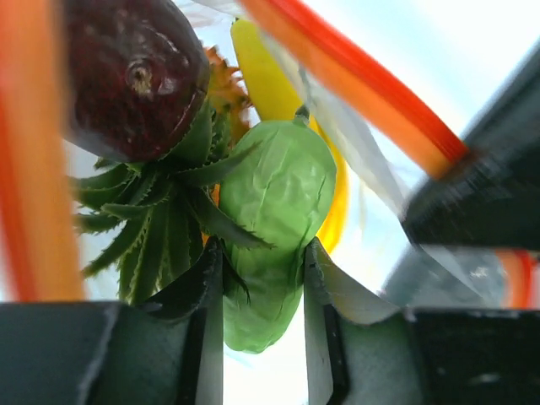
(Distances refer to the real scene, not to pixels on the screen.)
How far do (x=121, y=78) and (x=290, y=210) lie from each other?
0.07 m

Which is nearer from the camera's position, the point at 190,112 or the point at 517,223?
the point at 517,223

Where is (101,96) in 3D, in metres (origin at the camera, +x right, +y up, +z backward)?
(-0.048, 0.029, -0.093)

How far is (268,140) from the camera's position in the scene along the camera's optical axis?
0.374 ft

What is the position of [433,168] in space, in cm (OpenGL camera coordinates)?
(4.6, 0.8, -9.0)

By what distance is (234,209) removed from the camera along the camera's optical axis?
117mm

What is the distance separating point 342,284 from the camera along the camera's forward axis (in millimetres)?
89

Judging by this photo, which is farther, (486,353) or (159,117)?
(159,117)

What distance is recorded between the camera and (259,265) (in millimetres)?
120

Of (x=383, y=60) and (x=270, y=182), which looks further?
(x=383, y=60)

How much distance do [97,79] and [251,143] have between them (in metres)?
0.05

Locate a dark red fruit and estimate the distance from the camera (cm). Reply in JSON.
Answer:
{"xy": [136, 76], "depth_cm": 9.4}

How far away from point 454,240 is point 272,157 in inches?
2.39

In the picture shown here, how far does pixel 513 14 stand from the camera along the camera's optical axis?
15.11 inches

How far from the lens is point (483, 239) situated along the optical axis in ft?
0.26

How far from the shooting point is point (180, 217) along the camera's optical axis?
0.13 meters

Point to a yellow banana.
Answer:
[262,71]

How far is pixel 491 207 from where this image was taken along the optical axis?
0.243 ft

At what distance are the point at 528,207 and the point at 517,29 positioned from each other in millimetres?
448

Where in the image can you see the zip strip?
(371, 94)
